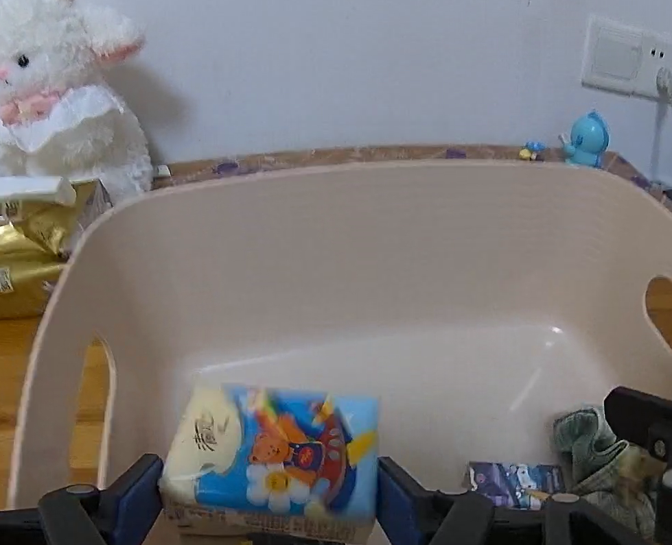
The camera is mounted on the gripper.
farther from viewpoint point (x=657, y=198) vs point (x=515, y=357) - point (x=657, y=198)
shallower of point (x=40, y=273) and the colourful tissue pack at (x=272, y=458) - the colourful tissue pack at (x=272, y=458)
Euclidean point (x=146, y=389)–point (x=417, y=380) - 153 millimetres
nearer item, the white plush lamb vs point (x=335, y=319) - point (x=335, y=319)
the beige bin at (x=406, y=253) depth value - 287 millimetres
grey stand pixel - not in this picture
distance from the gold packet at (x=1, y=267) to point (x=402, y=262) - 276 millimetres
